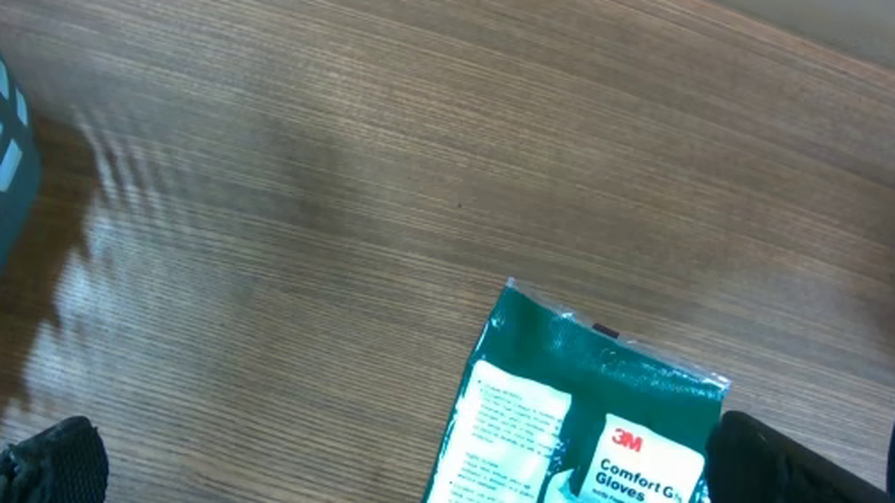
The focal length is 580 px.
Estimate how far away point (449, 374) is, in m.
0.301
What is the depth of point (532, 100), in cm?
35.7
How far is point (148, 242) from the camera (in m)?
0.294
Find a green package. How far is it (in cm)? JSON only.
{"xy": [566, 480], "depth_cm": 28.1}
